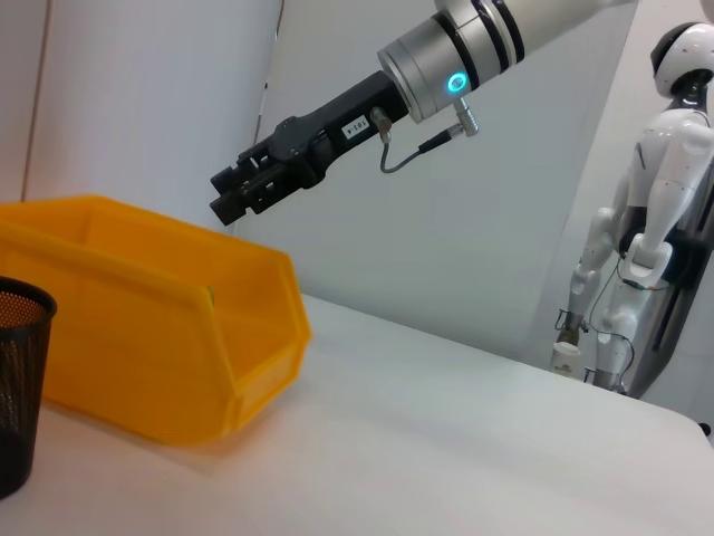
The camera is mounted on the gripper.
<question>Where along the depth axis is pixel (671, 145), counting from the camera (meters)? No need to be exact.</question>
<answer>1.82 meters</answer>
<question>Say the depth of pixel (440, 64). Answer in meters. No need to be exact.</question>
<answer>0.48 meters</answer>
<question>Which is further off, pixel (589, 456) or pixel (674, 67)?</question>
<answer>pixel (674, 67)</answer>
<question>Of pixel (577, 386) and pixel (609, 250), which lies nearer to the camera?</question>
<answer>pixel (577, 386)</answer>
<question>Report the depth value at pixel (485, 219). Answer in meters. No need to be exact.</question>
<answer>0.83 meters</answer>
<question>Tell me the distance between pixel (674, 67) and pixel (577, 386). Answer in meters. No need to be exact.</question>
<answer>1.58 meters</answer>
